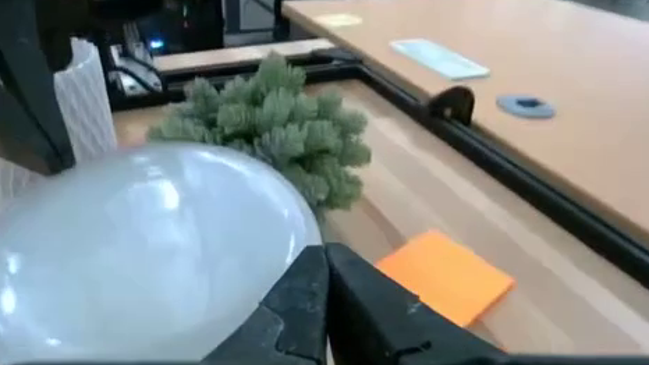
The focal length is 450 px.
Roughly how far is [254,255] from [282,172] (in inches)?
5.67

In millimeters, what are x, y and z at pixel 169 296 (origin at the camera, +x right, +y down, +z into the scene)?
(-41, 30, 117)

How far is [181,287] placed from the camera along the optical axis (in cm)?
11.9

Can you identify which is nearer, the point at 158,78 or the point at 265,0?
the point at 158,78

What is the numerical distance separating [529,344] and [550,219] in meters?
0.15

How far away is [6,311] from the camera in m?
0.10

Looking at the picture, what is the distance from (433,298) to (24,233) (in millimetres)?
270

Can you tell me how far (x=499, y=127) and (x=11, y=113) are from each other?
0.55 metres

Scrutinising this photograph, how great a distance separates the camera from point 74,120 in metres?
0.35

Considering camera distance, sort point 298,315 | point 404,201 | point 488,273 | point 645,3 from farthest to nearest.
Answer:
point 645,3, point 404,201, point 488,273, point 298,315

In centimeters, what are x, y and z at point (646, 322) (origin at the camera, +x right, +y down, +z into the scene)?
(22.3, 9.7, 33.1)

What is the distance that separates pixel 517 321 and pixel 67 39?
317mm

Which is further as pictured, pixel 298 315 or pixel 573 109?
pixel 573 109

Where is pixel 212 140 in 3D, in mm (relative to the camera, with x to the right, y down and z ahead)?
(-69, -26, 273)

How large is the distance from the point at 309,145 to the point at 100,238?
0.17 metres

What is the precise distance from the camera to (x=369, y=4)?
105.8 cm

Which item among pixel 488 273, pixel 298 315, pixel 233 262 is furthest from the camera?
pixel 488 273

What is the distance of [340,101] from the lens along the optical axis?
11.96 inches

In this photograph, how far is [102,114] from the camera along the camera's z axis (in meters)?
0.38

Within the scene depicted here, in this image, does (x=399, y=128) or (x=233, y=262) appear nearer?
(x=233, y=262)

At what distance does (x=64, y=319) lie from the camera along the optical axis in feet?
0.35

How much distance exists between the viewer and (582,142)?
559 millimetres

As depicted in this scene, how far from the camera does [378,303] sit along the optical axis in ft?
0.25
